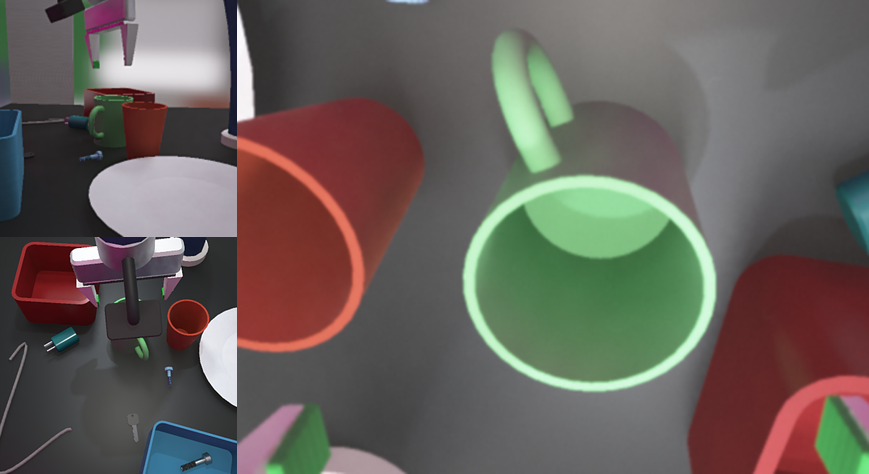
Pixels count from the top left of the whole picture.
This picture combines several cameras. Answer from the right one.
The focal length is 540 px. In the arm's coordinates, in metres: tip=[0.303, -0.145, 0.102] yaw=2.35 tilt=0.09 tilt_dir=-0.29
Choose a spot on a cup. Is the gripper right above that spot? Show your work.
Cup: at (264, 222)
Going straight down, the gripper lands at: (601, 174)
Error right in the picture ≈ -0.124 m
Error up in the picture ≈ -0.009 m
Picture right, in the arm's axes = (cos(yaw), sin(yaw)) = (cos(2.35), sin(2.35)) = (-0.703, 0.711)
Picture up, in the arm's axes = (-sin(yaw), cos(yaw)) = (-0.711, -0.703)
Move = error right × picture right + error up × picture up = -0.124 × (-0.703, 0.711) + (-0.009) × (-0.711, -0.703) = (0.094, -0.082) m
Target = tip + move = (0.303, -0.145) + (0.094, -0.082) = (0.397, -0.227) m
Length of the move = √(0.094² + (-0.082)²) = 0.125 m
Lined up (within 0.02 m)? 0.125 ≥ 0.02, so no
